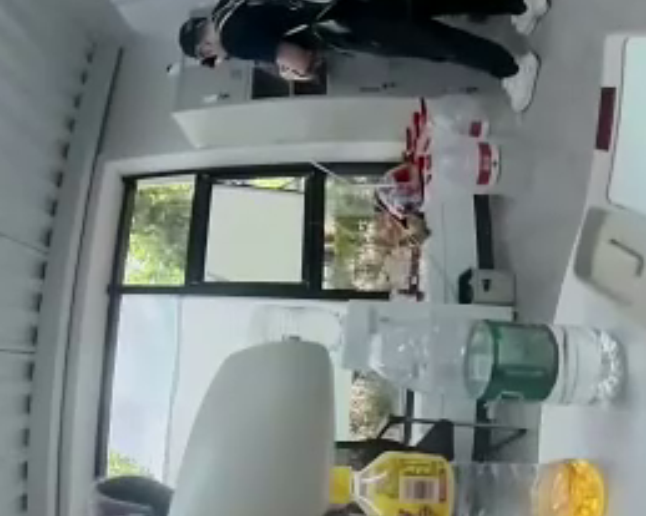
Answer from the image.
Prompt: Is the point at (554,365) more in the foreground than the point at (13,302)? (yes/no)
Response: yes

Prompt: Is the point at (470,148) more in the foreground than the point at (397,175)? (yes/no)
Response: yes

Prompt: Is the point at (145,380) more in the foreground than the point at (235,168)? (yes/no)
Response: yes

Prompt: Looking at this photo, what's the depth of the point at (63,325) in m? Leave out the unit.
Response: 2.16

